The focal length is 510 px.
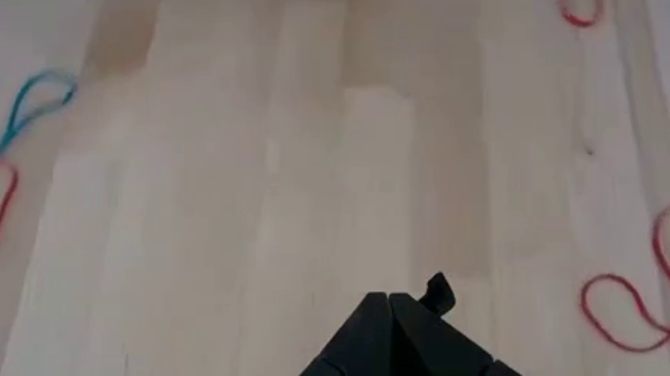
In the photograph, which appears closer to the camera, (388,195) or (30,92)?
(388,195)

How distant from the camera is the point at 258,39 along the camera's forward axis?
369 millimetres

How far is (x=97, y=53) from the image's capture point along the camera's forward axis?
0.368 m

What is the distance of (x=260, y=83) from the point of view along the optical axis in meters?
0.353

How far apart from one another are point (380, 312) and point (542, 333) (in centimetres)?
22.2

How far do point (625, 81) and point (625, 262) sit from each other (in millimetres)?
127

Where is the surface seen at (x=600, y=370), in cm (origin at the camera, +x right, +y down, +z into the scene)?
(14.4, 9.9, 26.9)

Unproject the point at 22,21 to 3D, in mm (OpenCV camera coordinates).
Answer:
(-235, -125, 383)

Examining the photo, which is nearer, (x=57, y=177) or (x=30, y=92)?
(x=57, y=177)

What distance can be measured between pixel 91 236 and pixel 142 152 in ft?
0.209

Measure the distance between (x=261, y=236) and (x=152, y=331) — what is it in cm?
8.4

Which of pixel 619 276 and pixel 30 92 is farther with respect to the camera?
pixel 30 92

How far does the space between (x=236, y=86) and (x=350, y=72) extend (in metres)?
0.079

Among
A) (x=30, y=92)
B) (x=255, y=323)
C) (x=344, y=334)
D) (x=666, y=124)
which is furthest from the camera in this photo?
(x=30, y=92)

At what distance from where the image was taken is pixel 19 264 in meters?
0.302

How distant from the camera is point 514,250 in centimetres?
29.8

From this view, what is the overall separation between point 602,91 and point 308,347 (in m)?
0.254

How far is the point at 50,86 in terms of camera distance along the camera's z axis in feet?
1.173

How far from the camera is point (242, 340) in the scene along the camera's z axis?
0.918ft

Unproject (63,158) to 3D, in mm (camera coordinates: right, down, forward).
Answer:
(-181, -19, 333)

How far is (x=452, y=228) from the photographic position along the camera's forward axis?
305 millimetres

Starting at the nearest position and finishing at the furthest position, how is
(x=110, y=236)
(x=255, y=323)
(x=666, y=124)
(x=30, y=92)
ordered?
(x=255, y=323) → (x=110, y=236) → (x=666, y=124) → (x=30, y=92)

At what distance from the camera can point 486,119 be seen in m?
0.336
